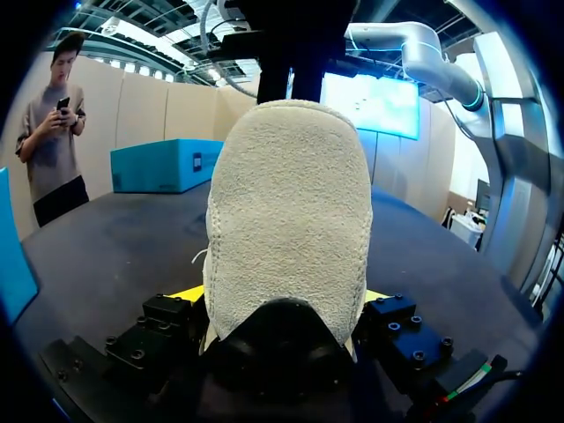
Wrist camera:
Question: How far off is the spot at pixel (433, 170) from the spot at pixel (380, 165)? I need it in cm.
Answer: 82.7 cm.

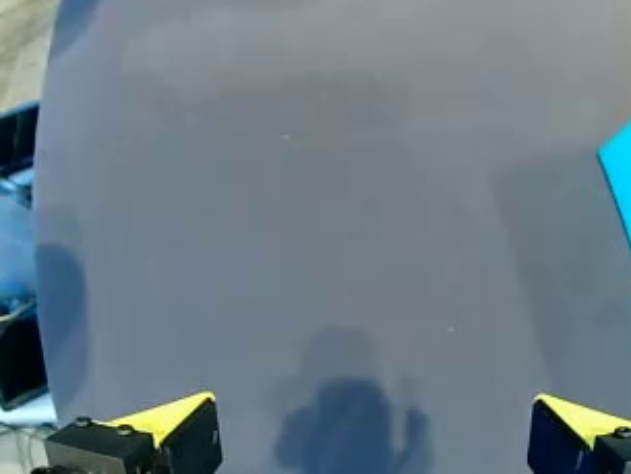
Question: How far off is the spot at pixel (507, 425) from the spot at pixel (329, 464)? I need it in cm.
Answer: 17.0 cm.

